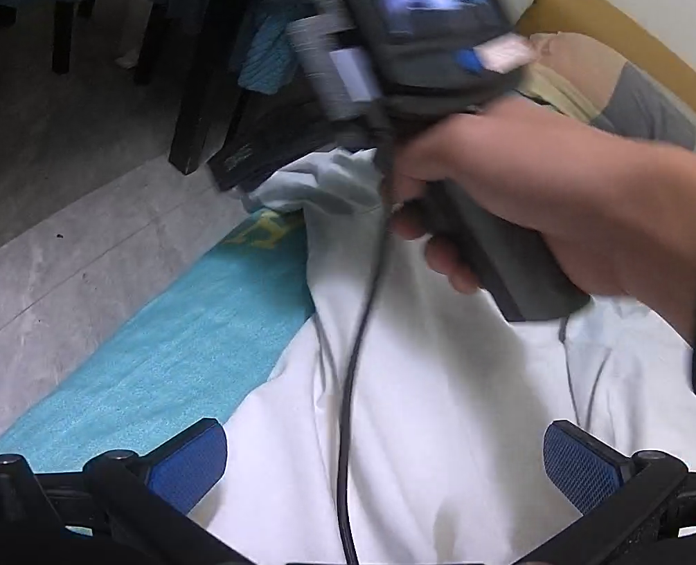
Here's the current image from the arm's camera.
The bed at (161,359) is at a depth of 24 cm.
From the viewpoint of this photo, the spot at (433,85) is 19 cm away.
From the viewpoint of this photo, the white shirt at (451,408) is 26 cm away.
